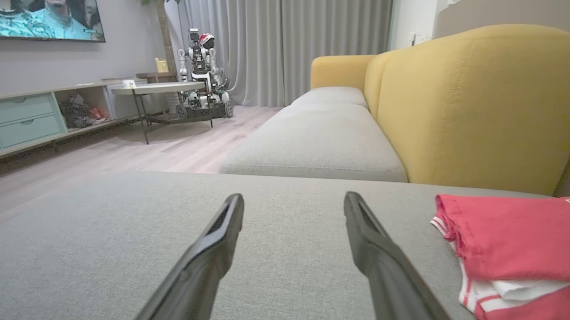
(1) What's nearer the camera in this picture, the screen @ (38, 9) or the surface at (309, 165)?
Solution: That's the surface at (309, 165).
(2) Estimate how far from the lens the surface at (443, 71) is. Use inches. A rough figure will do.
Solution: Approximately 21 in.
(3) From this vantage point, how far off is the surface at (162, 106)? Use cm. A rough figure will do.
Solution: About 318 cm.
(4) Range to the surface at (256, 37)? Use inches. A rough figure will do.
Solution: Estimated at 141 in.
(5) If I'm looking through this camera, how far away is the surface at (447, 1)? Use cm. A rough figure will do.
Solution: Approximately 143 cm.
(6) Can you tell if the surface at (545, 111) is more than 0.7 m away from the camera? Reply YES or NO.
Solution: NO.
